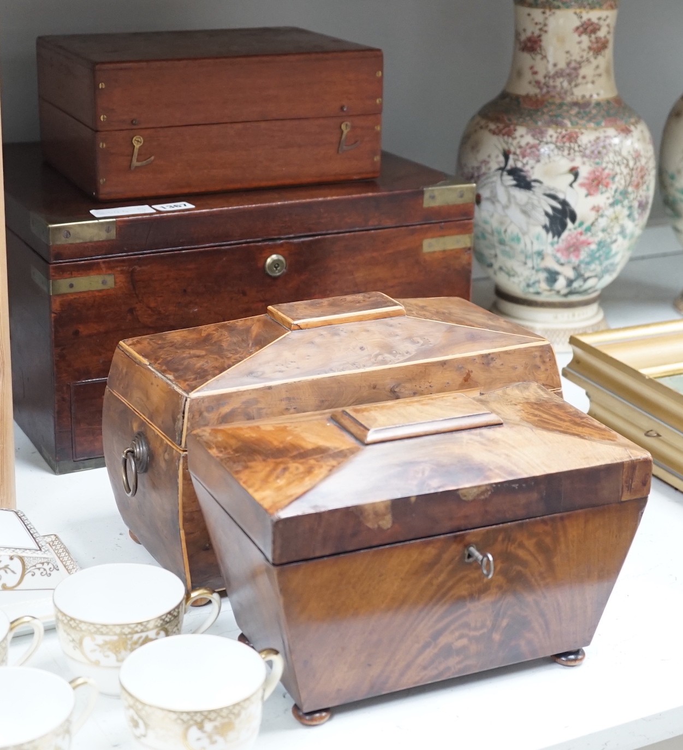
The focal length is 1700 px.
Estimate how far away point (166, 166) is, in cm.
142.5
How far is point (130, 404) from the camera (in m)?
1.193
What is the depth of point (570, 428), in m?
1.100
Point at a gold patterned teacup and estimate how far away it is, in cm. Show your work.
Pixel: (119, 615)
Endpoints: (59, 639), (209, 589)
Size in pixels = √((209 - 59)² + (639 - 589)²) = 158 px
Real size ≈ 10.0 cm
Distance from the camera = focal length · real size / size in pixels = 1700 · 10.0 / 158 = 107.6 cm
